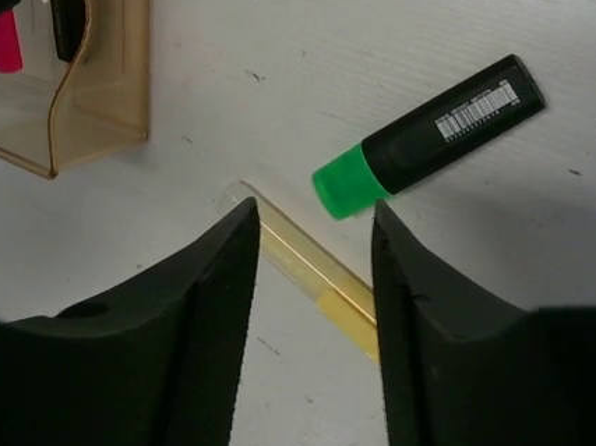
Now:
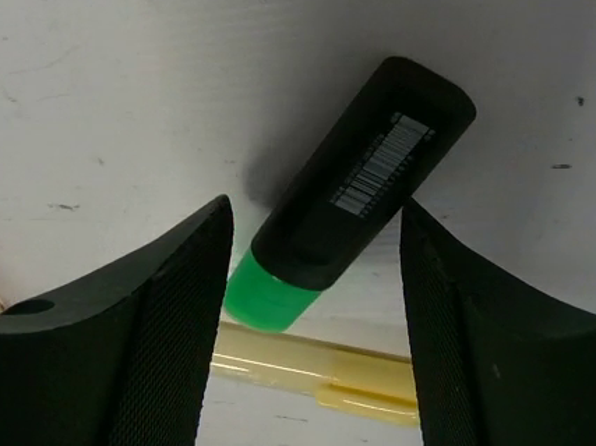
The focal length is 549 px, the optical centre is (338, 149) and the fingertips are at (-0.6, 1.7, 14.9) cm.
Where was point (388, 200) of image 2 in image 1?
[469, 136]
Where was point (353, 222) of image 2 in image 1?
[440, 143]
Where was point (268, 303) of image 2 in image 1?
[351, 188]
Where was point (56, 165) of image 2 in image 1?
[274, 44]
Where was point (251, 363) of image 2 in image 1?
[290, 249]
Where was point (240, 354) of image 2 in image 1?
[286, 240]
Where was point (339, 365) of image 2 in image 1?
[346, 281]
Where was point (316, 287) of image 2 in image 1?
[389, 188]
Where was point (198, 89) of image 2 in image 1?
[396, 31]
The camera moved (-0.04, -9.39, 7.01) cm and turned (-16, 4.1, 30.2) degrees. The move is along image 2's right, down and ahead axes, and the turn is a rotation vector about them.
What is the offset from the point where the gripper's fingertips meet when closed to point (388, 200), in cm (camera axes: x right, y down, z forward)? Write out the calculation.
Same point in image 1: (469, 136)
Lens distortion: small
With the camera's turn undone = (469, 136) rotated by (16, -4.1, -30.2) degrees = (370, -73)
Shift in y = -73 - 200 = -273 px
Pixels from centre = -73 - 149 = -222 px
Depth = (focal length * move down - pixels from centre * move ahead) / shift = (549 * (-9.39) - (-222) * 7.01) / (-273) = (-5155.11 - (-1556.22)) / (-273) = -3598.89 / (-273) = 13.2 cm
Right of the camera = (x - centre x) * depth / focal length = (388 - 338) * 13.2 / 549 = 1.2 cm
Down from the camera = (y - centre y) * depth / focal length = (200 - 149) * 13.2 / 549 = 1.2 cm
Offset = (right, down, depth) - fingertips = (1.2, 1.2, 13.2) - (-0.6, 1.7, 14.9) = (1.8, -0.5, -1.7) cm
Would closing now pinch that exact spot? maybe
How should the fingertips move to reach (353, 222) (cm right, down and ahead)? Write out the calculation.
Same point in image 1: (440, 143)
Lens distortion: small
With the camera's turn undone = (440, 143) rotated by (16, -4.1, -30.2) degrees = (347, -51)
Shift in y = -51 - 222 = -273 px
Pixels from centre = -51 - 149 = -200 px
Depth = (focal length * move down - pixels from centre * move ahead) / shift = (549 * (-9.39) - (-200) * 7.01) / (-273) = (-5155.11 - (-1402)) / (-273) = -3753.11 / (-273) = 13.7 cm
Right of the camera = (x - centre x) * depth / focal length = (353 - 338) * 13.7 / 549 = 0.4 cm
Down from the camera = (y - centre y) * depth / focal length = (222 - 149) * 13.7 / 549 = 1.8 cm
Offset = (right, down, depth) - fingertips = (0.4, 1.8, 13.7) - (-0.6, 1.7, 14.9) = (1.0, 0.1, -1.2) cm
Would closing now pinch that exact spot? yes
